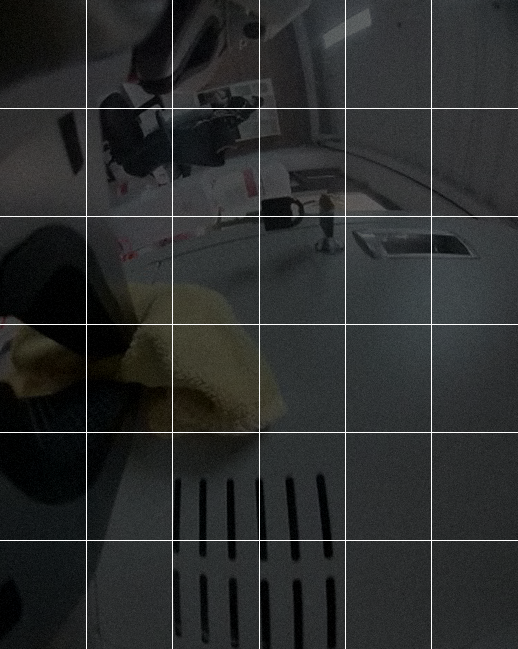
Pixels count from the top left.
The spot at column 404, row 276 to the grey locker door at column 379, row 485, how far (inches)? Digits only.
4.7
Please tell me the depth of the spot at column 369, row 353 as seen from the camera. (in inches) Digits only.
3.5
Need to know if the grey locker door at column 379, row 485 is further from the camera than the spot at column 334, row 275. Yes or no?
No
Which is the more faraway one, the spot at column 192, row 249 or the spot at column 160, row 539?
spot at column 192, row 249
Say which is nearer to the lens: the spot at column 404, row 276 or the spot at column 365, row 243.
spot at column 404, row 276
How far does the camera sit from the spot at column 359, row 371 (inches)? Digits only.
3.3
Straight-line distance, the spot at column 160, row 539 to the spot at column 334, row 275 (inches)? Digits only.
6.2
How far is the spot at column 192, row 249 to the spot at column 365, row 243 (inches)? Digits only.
5.4
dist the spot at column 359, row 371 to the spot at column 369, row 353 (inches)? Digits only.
0.4
